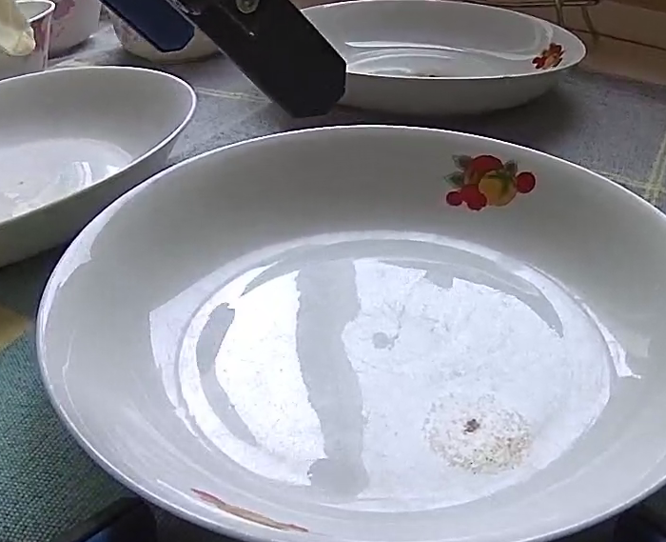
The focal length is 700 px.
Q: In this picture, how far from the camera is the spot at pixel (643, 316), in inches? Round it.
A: 7
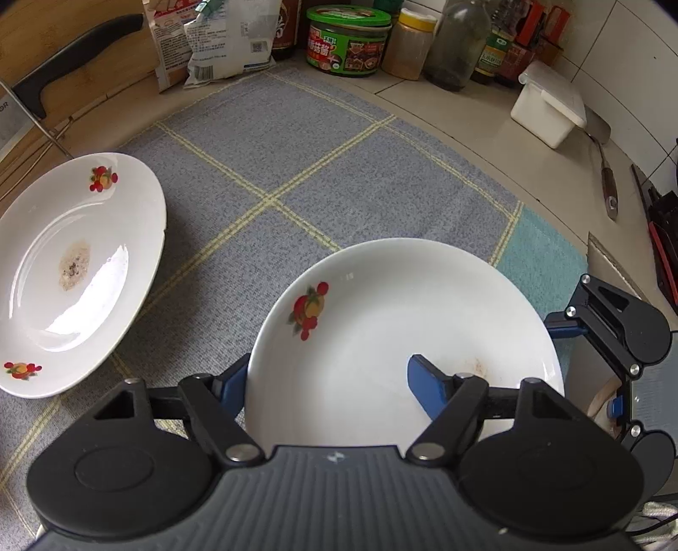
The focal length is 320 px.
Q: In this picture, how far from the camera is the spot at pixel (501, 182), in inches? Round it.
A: 11
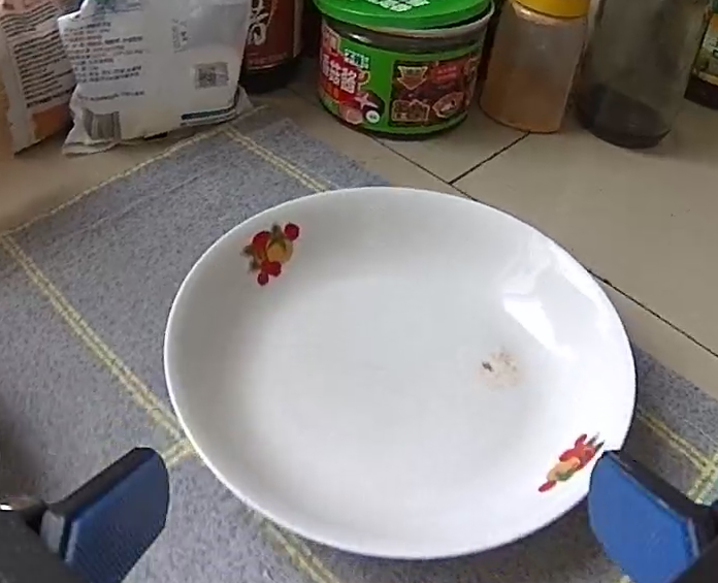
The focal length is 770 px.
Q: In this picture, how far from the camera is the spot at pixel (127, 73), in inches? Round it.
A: 15
